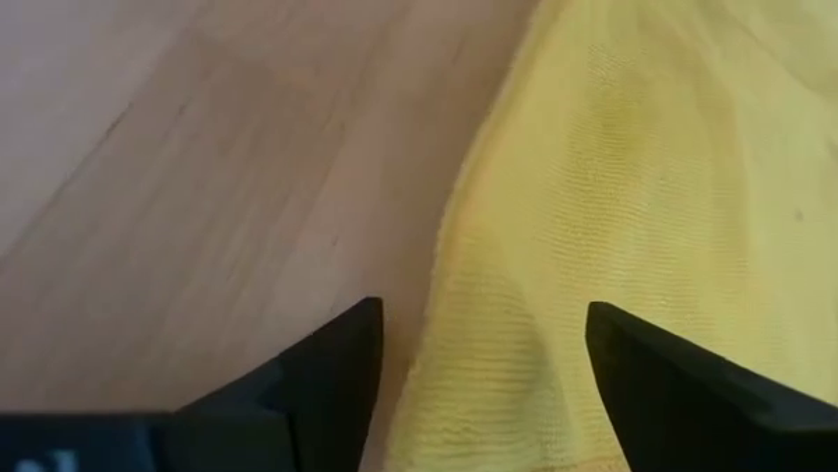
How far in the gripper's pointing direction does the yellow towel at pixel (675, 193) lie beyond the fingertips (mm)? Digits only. 69
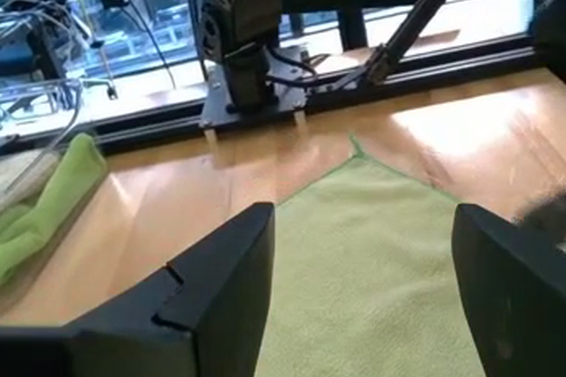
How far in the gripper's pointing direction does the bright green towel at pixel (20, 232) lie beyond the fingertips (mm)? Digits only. 304
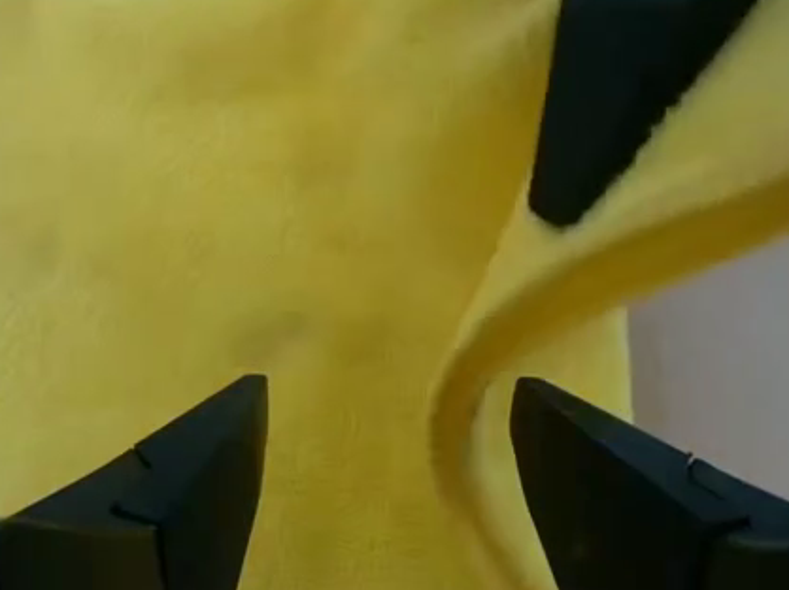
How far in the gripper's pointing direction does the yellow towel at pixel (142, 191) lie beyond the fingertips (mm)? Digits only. 87
